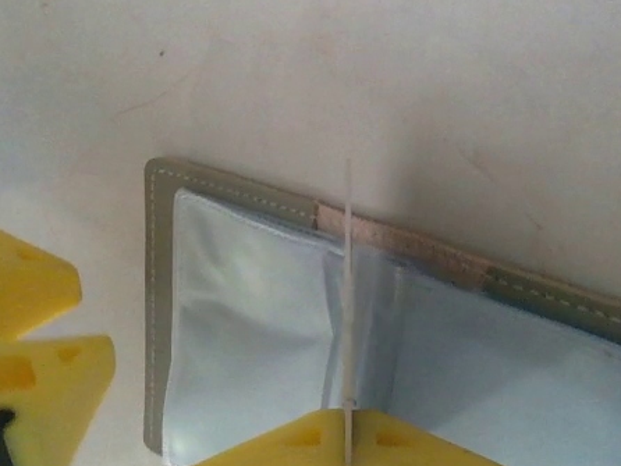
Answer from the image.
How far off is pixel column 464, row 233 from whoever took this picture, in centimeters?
approx. 11.5 cm
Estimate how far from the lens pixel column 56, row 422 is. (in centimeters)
approx. 12.5 cm
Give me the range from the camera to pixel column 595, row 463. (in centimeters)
approx. 10.7 cm
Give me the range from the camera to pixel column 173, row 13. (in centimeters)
approx. 14.9 cm
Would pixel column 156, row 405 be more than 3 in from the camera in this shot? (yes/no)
yes
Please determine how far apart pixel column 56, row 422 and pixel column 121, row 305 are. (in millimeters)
approx. 75 mm
